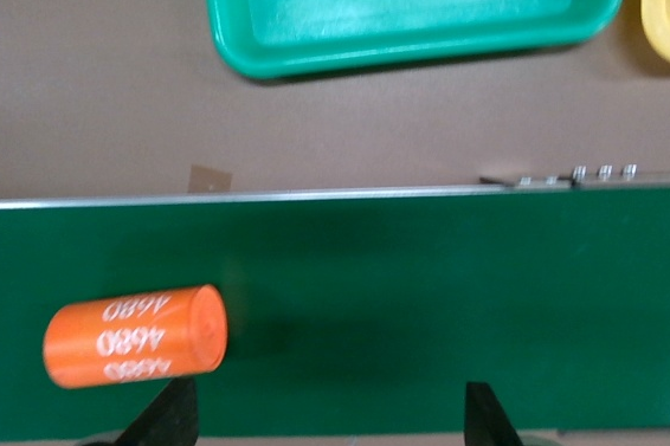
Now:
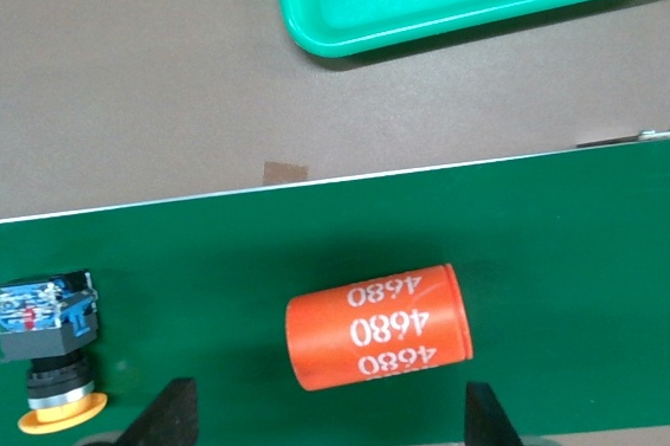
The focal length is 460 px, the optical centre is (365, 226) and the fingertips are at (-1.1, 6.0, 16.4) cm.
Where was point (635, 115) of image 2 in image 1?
[532, 154]
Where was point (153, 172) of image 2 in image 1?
[83, 165]
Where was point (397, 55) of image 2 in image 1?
[321, 78]
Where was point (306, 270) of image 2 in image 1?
[216, 274]
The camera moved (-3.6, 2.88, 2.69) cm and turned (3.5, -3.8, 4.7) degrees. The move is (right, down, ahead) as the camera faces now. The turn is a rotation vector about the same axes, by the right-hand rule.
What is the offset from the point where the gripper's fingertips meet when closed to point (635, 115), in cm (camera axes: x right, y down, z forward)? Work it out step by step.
Same point in image 1: (532, 154)
Lens distortion: small
Corrected for the turn = (532, 154) rotated by (-3.5, 3.8, -4.7) degrees = (560, 166)
Disparity in x = 560 - 635 = -75 px
Pixels from centre = 560 - 365 = 195 px
Depth = (focal length * move right - pixels from centre * move ahead) / disparity = (460 * (-3.6) - 195 * 2.69) / (-75) = (-1656 - 524.55) / (-75) = -2180.55 / (-75) = 29.1 cm
Right of the camera: about 17.3 cm
Down from the camera: about -7.1 cm
From the fingertips = (right, down, depth) - fingertips = (17.3, -7.1, 29.1) - (-1.1, 6.0, 16.4) = (18.4, -13.1, 12.7) cm
Between the fingers? no
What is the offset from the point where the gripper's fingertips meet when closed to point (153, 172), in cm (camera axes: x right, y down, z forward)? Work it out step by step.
Same point in image 1: (83, 165)
Lens distortion: small
Corrected for the turn = (83, 165) rotated by (-3.5, 3.8, -4.7) degrees = (122, 216)
Disparity in y = 216 - 172 = 44 px
Pixels from centre = 216 - 226 = -10 px
Depth = (focal length * move down - pixels from centre * move ahead) / disparity = (460 * 2.88 - (-10) * 2.69) / 44 = (1324.8 - (-26.9)) / 44 = 1351.7 / 44 = 30.7 cm
Right of the camera: about -14.3 cm
Down from the camera: about -3.7 cm
From the fingertips = (right, down, depth) - fingertips = (-14.3, -3.7, 30.7) - (-1.1, 6.0, 16.4) = (-13.2, -9.7, 14.3) cm
Between the fingers? no
